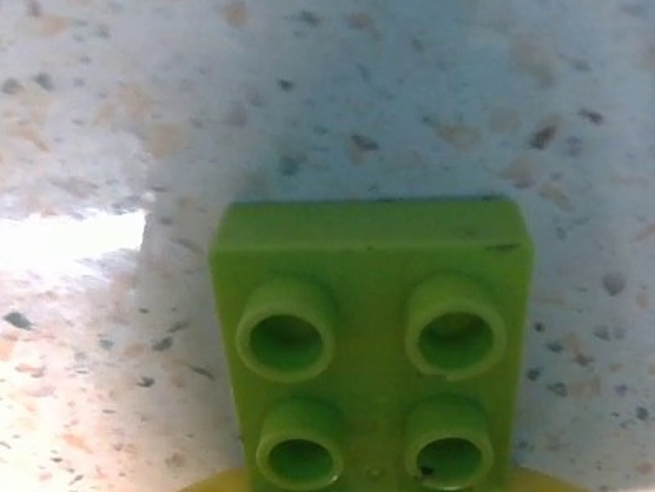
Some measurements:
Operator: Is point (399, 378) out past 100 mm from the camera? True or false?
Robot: false
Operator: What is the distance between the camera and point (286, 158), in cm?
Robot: Estimated at 6.8 cm.
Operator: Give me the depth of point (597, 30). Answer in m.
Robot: The depth is 0.060 m.
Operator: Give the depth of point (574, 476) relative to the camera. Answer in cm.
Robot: Its depth is about 9.0 cm.
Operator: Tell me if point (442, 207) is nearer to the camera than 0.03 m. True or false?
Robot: false
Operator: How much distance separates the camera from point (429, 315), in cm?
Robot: 6.1 cm, roughly.
